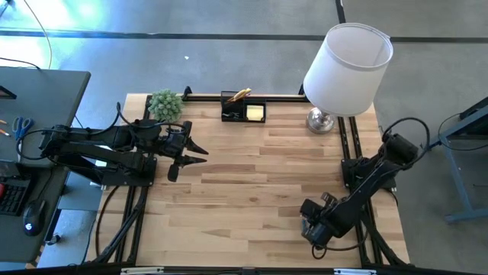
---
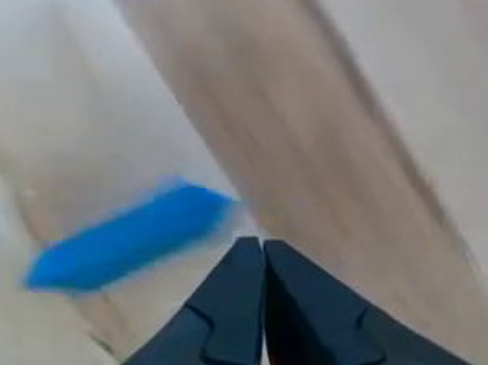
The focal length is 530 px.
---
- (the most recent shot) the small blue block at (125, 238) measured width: 1.7 centimetres
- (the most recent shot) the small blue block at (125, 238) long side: 5.9 centimetres
